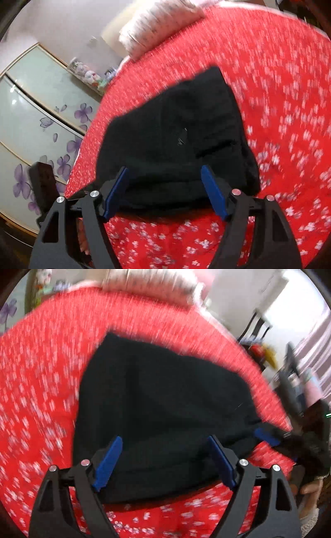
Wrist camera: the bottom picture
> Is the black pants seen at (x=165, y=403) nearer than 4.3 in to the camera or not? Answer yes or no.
No.
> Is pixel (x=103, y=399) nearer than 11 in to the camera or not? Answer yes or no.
Yes.
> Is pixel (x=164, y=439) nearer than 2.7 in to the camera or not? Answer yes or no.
No.
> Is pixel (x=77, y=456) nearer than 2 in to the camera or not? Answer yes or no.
No.
